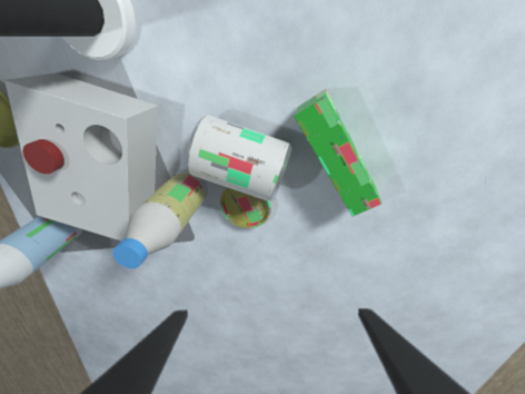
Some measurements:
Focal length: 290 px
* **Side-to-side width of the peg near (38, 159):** 1.5 inches
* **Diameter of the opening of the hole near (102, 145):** 1.8 inches
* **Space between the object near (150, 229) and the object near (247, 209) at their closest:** 0.9 inches
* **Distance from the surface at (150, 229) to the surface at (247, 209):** 6.1 inches
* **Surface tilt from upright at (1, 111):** 90 deg
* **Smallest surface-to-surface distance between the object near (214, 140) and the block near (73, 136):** 2.7 inches
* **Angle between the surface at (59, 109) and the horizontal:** 0 deg
